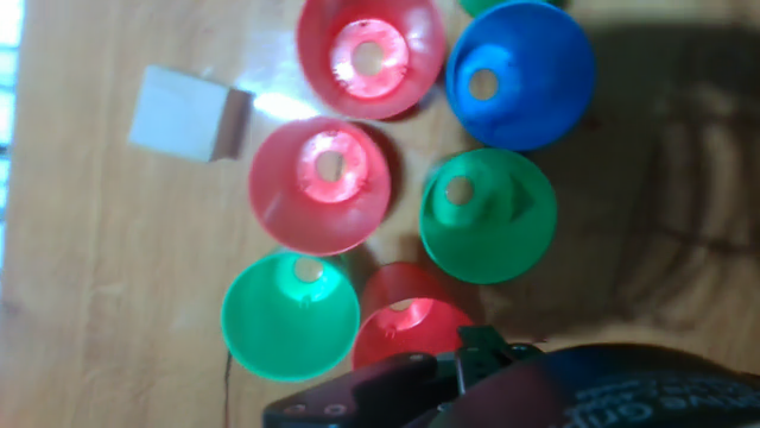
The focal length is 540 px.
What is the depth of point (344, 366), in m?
0.410
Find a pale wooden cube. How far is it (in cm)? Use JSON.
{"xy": [191, 111], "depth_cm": 31.9}
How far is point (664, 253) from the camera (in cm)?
40.5
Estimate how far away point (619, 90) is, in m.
0.378
